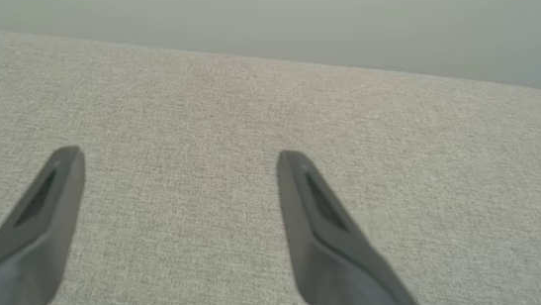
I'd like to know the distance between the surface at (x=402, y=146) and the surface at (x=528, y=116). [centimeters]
approx 14.3 cm
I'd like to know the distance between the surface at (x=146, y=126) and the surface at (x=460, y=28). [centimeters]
approx 47.6 cm
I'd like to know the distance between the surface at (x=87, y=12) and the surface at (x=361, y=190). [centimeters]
approx 49.2 cm
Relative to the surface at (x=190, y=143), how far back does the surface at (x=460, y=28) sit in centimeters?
It's 33.0 cm deeper.
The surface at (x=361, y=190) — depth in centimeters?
Maybe 32.6 cm.
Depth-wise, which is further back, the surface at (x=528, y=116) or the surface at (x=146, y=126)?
The surface at (x=528, y=116), I'd say.
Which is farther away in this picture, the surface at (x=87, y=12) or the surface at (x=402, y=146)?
The surface at (x=87, y=12), I'd say.
